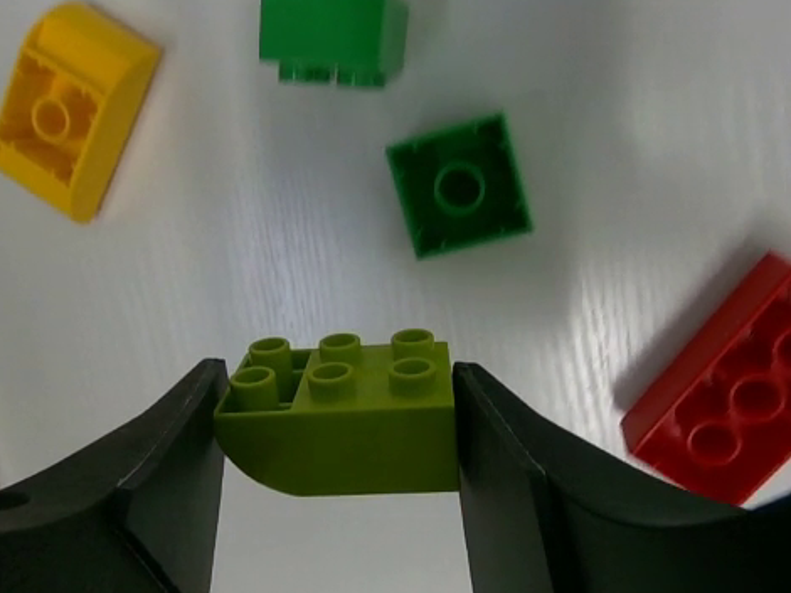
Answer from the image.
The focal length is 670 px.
(1) How far laterally do the gripper fingers have to travel to be aligned with the red lego at x=786, y=349, in inches? No need to be exact.
Solution: 4 inches to the right.
(2) Is the red lego at x=786, y=349 still farther away than 0.97 inches along the line the tool tip is pointing?
Solution: No.
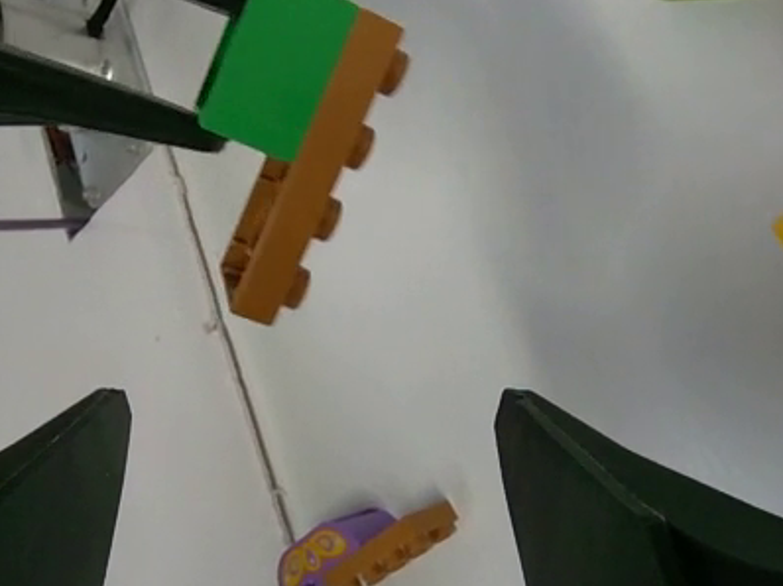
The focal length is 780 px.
(3) Is the small green studded plastic brick at x=278, y=52 still farther away than 3.8 inches along the line the tool tip is pointing?
Solution: No.
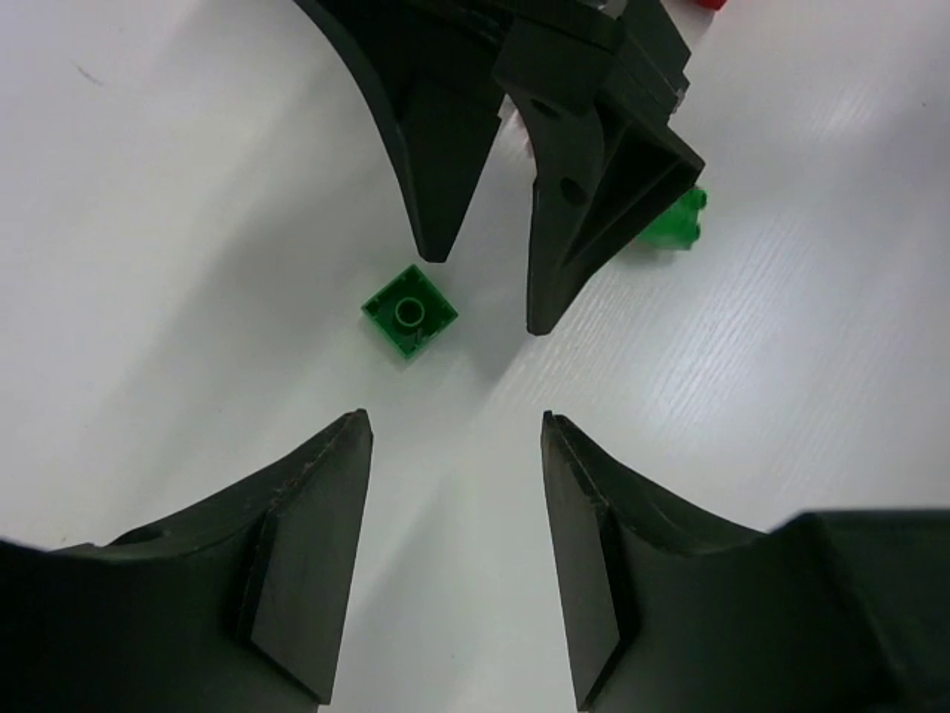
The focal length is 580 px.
(4) Is the small green lego at x=410, y=311 still farther away than 8 inches along the line the tool tip is pointing?
Solution: No.
